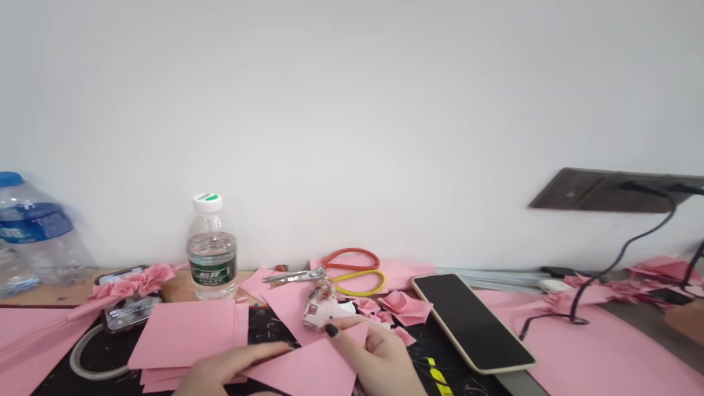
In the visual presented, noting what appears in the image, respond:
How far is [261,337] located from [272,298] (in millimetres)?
73

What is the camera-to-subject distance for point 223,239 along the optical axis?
28.3 centimetres

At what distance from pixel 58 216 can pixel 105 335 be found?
21.5 cm

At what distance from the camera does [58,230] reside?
243 mm

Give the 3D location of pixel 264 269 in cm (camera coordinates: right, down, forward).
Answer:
(-15.8, 17.4, 40.8)

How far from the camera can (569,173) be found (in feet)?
1.467

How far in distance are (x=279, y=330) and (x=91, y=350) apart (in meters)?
0.224

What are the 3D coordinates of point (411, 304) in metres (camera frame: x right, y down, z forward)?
(0.084, 0.210, 0.372)

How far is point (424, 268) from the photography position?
0.453 metres

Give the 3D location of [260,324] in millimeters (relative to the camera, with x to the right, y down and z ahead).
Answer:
(-124, 233, 300)

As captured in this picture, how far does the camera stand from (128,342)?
221 mm

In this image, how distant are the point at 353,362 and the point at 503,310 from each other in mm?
292

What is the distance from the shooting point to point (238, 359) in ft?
0.614

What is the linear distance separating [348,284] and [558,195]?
1.230ft

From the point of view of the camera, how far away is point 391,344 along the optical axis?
0.771ft

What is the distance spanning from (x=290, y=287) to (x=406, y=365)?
211 millimetres

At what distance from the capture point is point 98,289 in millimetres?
244

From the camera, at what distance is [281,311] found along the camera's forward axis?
1.073 ft
